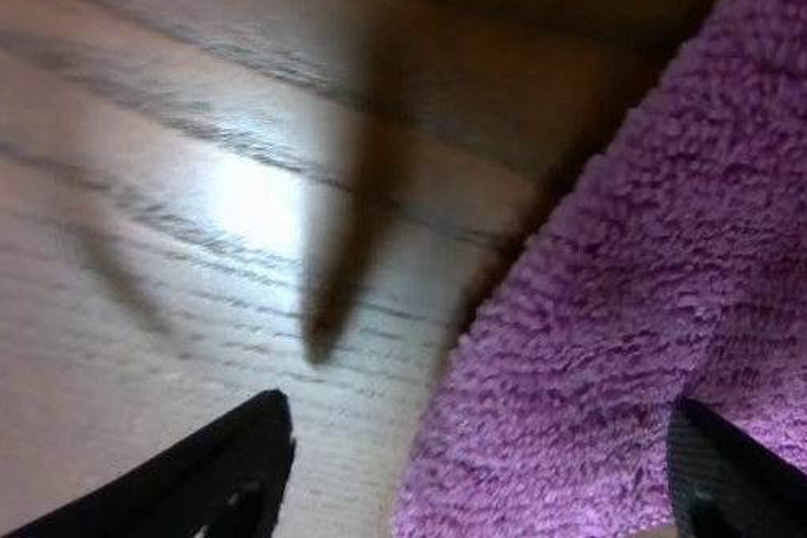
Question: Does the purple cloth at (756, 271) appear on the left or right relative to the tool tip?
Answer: Right.

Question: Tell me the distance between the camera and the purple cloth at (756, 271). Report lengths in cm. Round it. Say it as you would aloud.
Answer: Nine centimetres.

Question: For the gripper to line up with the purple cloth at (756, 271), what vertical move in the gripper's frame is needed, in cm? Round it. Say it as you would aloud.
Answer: Three centimetres up.

